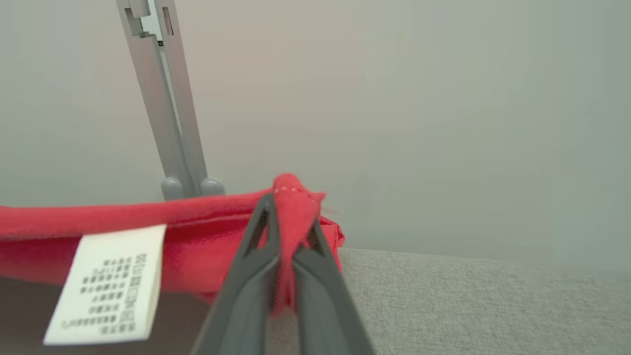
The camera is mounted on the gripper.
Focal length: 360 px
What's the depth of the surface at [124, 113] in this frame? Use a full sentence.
Measured from the camera, the surface at [124, 113] is 52.3 centimetres away.
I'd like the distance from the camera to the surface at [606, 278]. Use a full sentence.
The distance between the lens and the surface at [606, 278] is 26.7 centimetres.
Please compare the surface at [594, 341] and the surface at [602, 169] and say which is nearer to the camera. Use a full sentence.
Weighing the surface at [594, 341] against the surface at [602, 169] for camera distance, the nearer is the surface at [594, 341].
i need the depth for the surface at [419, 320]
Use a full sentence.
Measured from the camera, the surface at [419, 320] is 22.3 centimetres away.
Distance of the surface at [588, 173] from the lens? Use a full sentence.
From where the picture was taken, the surface at [588, 173] is about 51.7 centimetres away.
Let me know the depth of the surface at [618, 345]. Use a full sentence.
From the lens, the surface at [618, 345] is about 21.5 centimetres away.
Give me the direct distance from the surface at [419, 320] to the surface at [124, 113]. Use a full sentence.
Going straight from the surface at [419, 320] to the surface at [124, 113] covers 49.7 centimetres.
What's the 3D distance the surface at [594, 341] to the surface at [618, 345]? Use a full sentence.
The surface at [618, 345] lies at a distance from the surface at [594, 341] of about 1.2 centimetres.
